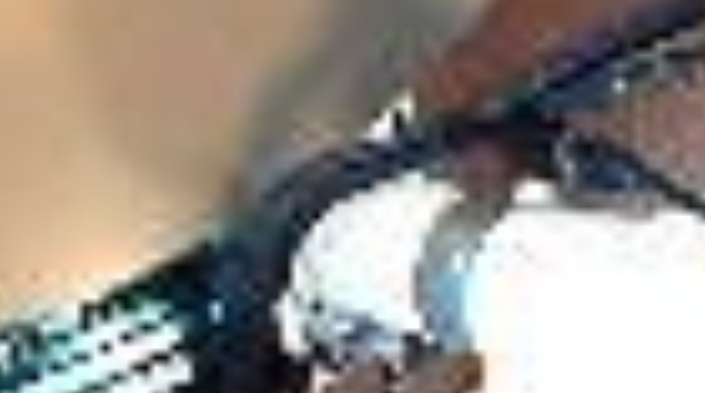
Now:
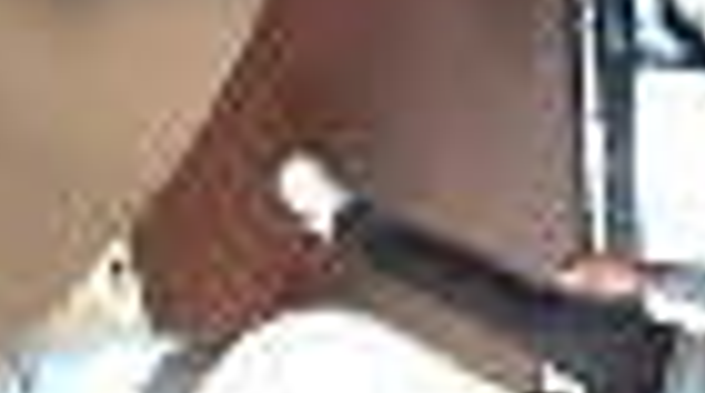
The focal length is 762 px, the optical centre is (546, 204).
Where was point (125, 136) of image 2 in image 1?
out of view
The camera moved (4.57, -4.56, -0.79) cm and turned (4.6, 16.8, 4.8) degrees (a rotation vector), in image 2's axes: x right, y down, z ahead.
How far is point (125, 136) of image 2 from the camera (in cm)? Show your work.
Match in image 1: out of view, so can't triangulate
Depth ≈ 41.6 cm
